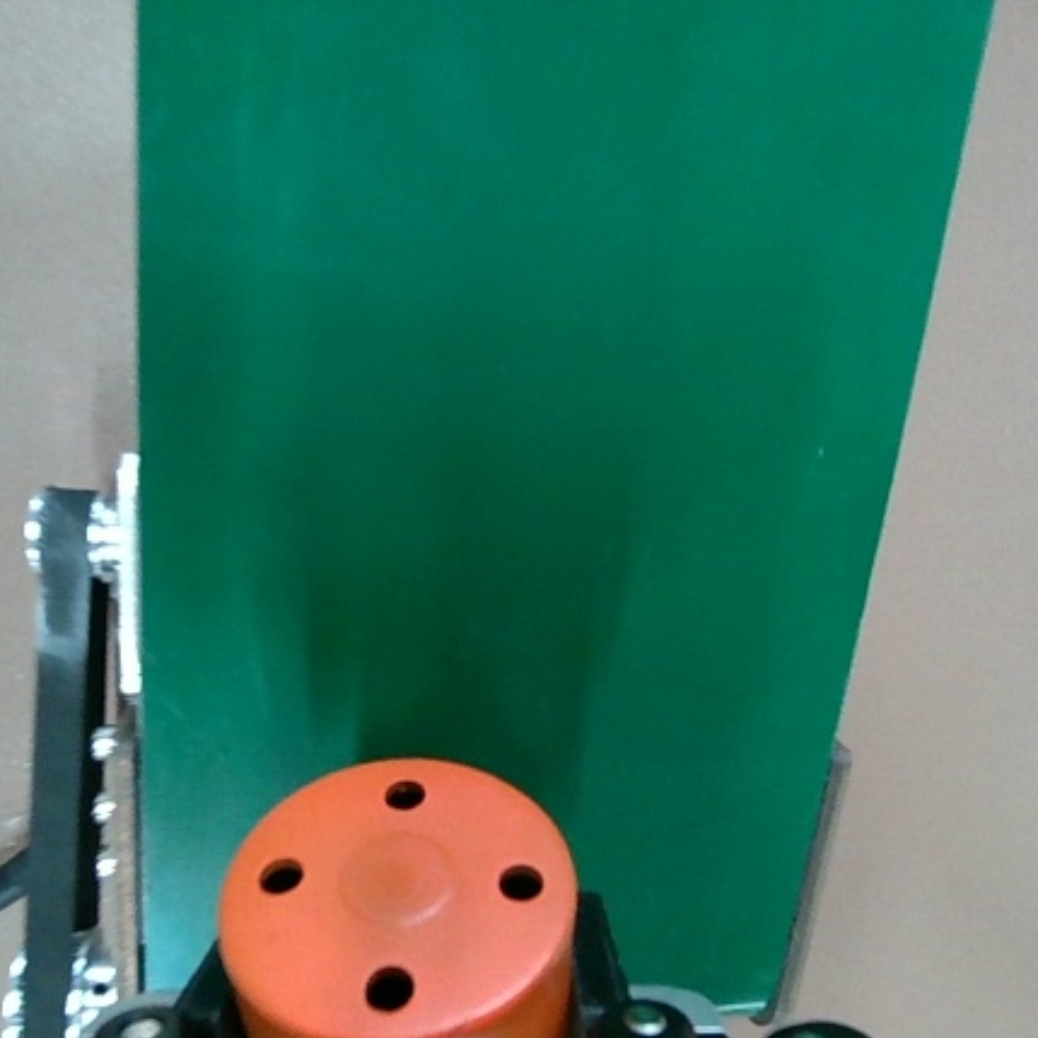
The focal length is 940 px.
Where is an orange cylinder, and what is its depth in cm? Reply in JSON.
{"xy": [401, 899], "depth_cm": 11.8}
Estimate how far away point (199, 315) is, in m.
0.162
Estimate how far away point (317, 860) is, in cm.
12.4
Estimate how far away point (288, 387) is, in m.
0.168
